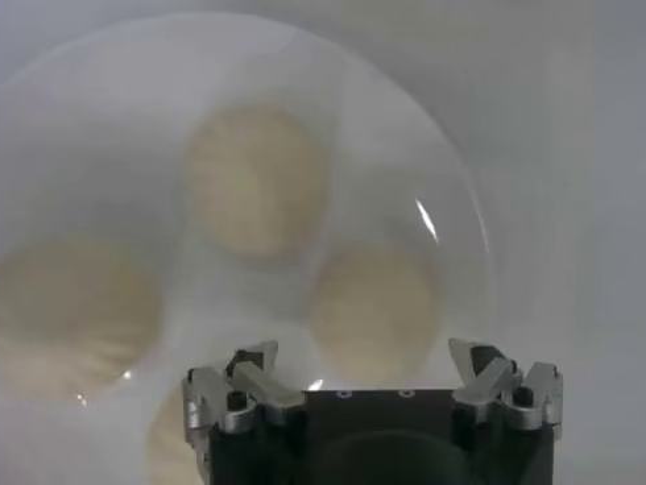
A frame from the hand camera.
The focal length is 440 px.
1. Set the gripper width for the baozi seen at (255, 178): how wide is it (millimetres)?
Close to 79 millimetres.
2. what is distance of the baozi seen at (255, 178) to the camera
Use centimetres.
Roughly 25.2 centimetres from the viewpoint.
